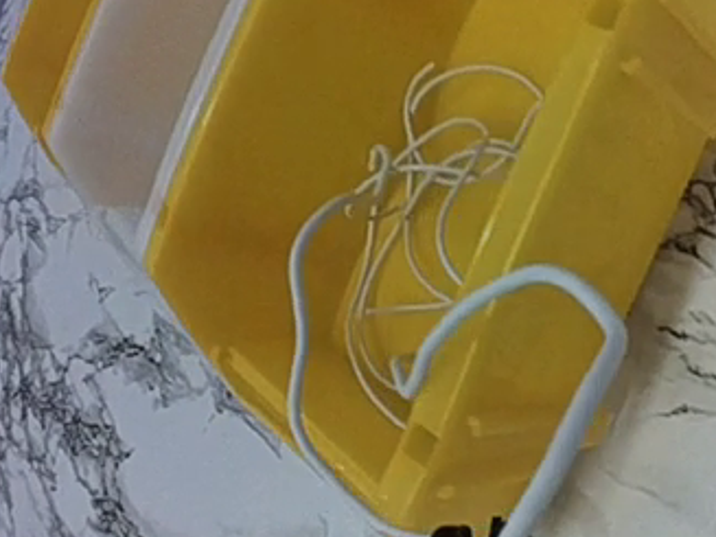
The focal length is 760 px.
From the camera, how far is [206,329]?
0.783ft

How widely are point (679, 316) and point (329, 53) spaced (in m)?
0.126

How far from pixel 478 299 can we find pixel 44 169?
46.4 cm

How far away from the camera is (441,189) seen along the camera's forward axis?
0.244 meters

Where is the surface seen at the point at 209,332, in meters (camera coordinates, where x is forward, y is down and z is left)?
(0.240, 0.021, 0.048)

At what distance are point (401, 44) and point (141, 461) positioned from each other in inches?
9.72

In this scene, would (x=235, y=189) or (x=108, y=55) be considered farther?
(x=108, y=55)

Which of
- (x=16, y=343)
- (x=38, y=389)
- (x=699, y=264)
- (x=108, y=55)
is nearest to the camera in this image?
(x=699, y=264)

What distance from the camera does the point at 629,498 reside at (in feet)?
0.620

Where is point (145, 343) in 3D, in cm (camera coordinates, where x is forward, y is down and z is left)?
(37.5, 3.9, 10.8)

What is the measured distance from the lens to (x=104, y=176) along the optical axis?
322 mm

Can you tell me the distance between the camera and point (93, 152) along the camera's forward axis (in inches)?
12.38

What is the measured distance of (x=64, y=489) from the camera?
16.84 inches

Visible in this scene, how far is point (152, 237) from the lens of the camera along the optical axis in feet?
0.734

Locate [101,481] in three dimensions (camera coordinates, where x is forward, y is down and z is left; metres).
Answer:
(0.394, 0.118, 0.143)

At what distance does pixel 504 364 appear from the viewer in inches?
5.78

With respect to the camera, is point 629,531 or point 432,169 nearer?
point 629,531

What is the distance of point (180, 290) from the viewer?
0.228 m

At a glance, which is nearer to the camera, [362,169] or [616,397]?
[616,397]

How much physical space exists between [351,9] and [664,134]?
0.106 meters

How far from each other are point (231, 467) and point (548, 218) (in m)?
0.219

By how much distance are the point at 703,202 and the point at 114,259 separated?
0.322 m

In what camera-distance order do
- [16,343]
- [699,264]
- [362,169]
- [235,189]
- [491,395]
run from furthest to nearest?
1. [16,343]
2. [362,169]
3. [235,189]
4. [699,264]
5. [491,395]
